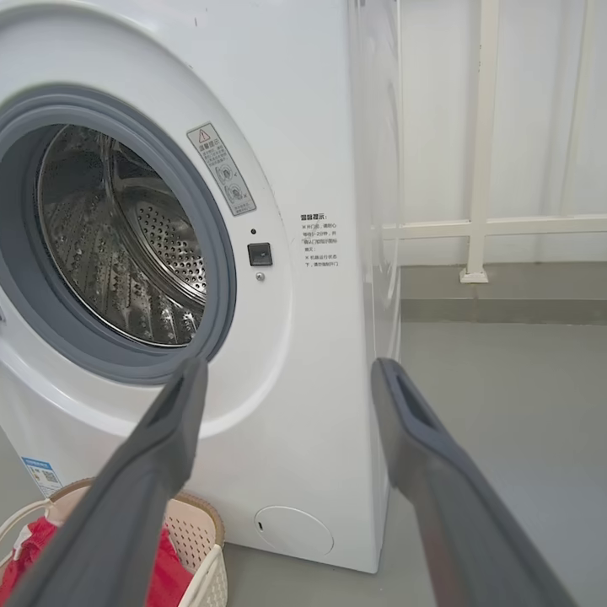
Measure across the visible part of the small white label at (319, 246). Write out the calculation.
Real span ~ 4.2 cm
Edges: (318, 213), (321, 267)
Span in pixels = sqrt((321 - 318)**2 + (267 - 213)**2) = 54 px
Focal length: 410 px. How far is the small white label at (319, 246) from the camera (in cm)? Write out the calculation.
Distance from the camera = focal length * real span / span in pixels = 410 * 4.2 / 54 = 31.9 cm
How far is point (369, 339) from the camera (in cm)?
36.0
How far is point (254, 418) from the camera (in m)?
0.425
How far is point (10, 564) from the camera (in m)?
0.481
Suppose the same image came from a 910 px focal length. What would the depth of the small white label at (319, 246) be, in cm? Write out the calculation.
Distance from the camera = focal length * real span / span in pixels = 910 * 4.2 / 54 = 70.8 cm
